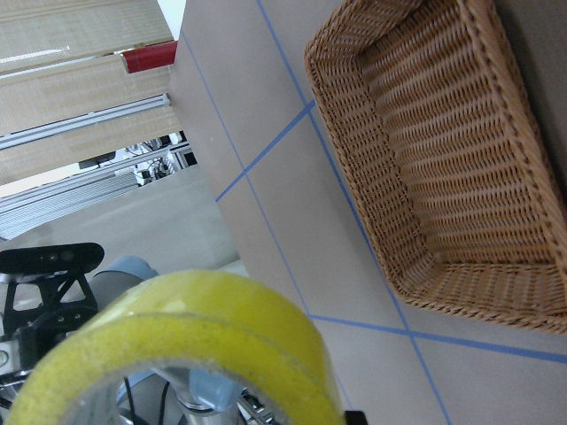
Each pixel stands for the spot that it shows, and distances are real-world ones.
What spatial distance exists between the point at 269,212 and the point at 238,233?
35.8 cm

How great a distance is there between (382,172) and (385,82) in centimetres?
11.1

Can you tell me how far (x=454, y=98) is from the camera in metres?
0.411

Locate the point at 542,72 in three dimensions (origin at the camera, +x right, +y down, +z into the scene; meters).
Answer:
(0.214, -0.115, 0.336)

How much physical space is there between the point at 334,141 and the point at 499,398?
0.402 m

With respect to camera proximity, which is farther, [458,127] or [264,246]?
[264,246]

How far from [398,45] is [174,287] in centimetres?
42.2

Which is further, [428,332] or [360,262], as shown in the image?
[360,262]

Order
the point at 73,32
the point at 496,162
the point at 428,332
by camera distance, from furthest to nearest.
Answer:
1. the point at 73,32
2. the point at 428,332
3. the point at 496,162

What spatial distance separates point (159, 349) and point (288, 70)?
0.615 metres

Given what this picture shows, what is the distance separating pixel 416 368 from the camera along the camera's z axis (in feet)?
2.216

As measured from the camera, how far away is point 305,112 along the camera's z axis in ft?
2.143

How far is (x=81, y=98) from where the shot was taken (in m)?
1.824

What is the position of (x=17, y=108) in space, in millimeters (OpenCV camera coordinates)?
(-1149, -443, 1756)

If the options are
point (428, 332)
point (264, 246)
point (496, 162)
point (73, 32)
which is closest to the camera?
point (496, 162)

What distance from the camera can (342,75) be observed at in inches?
20.02

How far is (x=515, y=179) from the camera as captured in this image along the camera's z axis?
383mm

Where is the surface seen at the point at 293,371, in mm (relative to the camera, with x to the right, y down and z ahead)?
(2, 38, 97)

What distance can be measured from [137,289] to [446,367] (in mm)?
607

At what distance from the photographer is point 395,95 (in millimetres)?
484

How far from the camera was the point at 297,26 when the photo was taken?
594mm

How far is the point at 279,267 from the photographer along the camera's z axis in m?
1.069

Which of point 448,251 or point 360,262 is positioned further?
point 360,262
